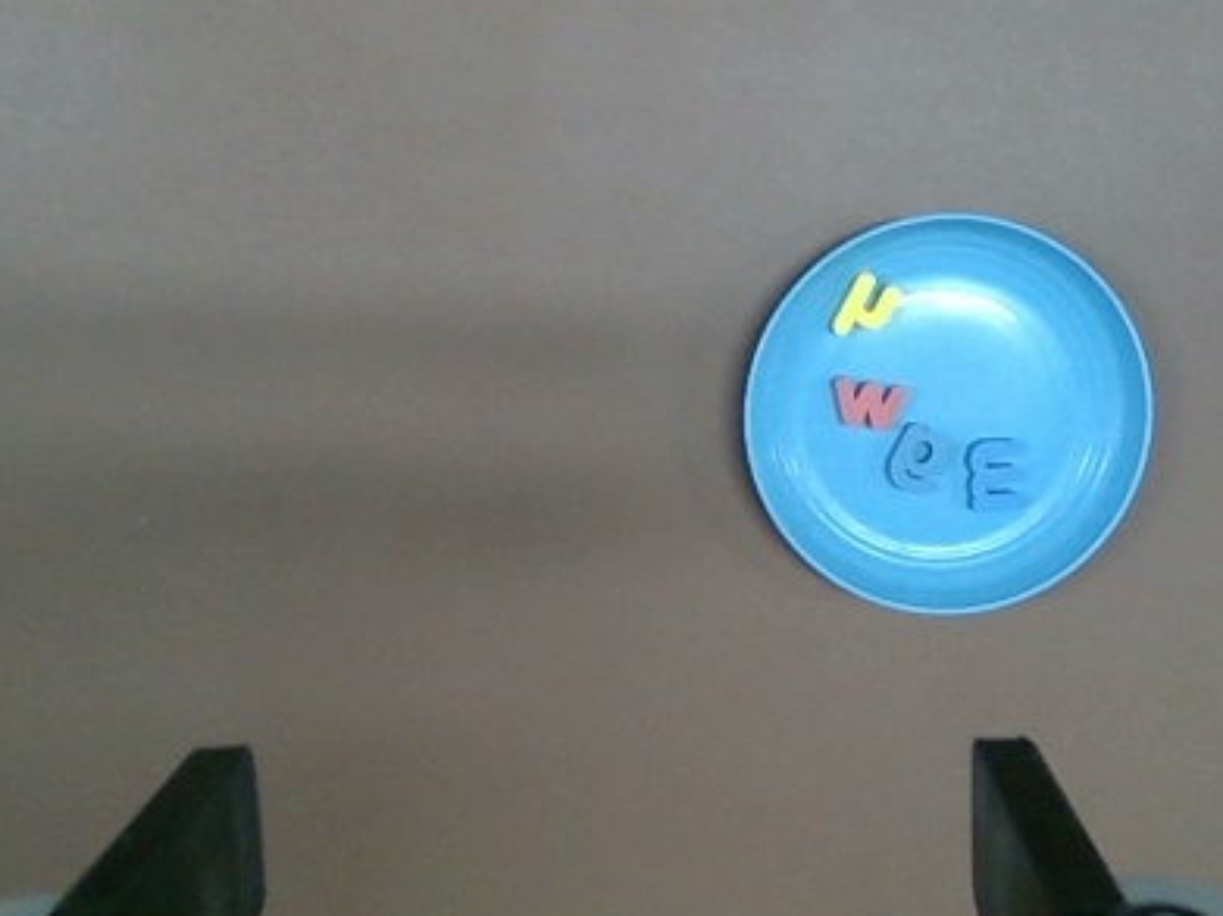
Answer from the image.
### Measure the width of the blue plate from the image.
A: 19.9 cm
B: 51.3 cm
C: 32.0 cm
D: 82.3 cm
A

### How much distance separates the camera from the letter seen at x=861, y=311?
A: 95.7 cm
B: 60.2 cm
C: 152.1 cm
B

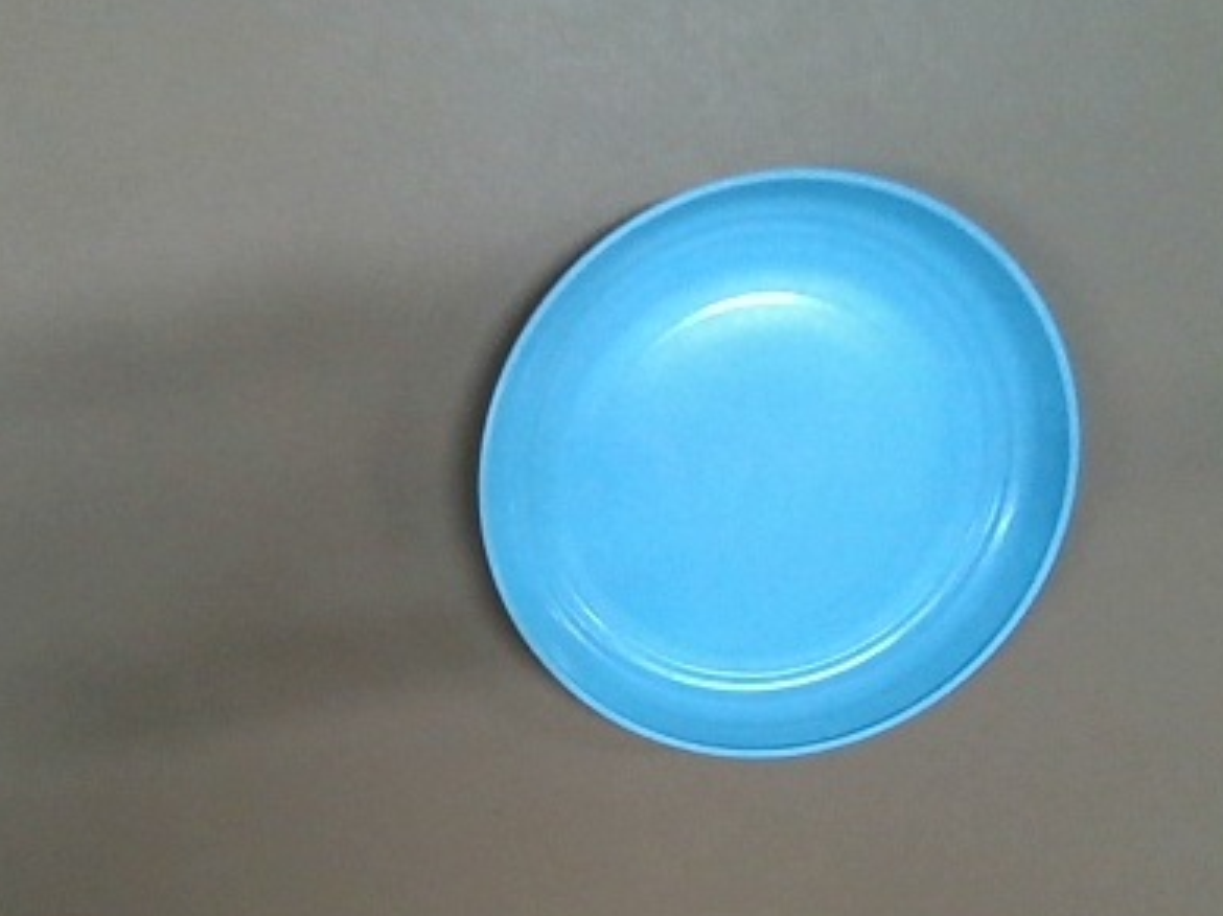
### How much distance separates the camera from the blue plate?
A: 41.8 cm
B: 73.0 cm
A

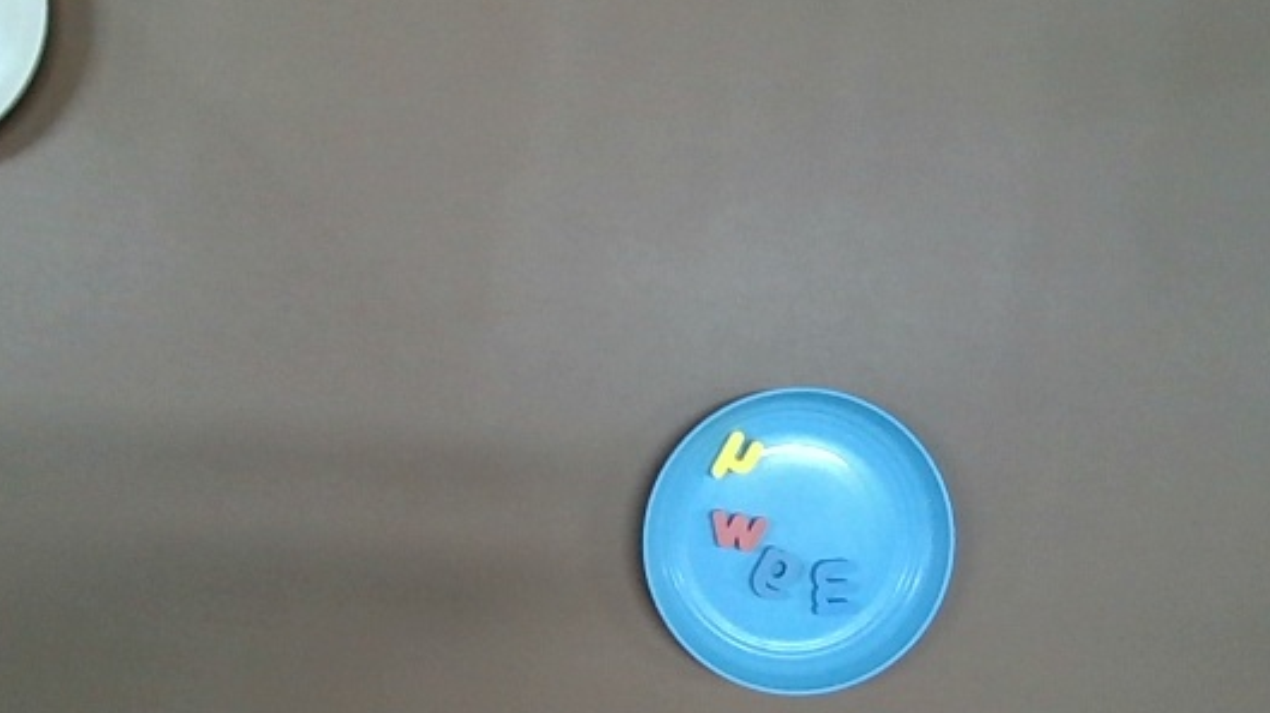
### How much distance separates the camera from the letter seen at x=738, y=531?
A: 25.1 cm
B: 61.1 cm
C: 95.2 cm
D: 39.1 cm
B

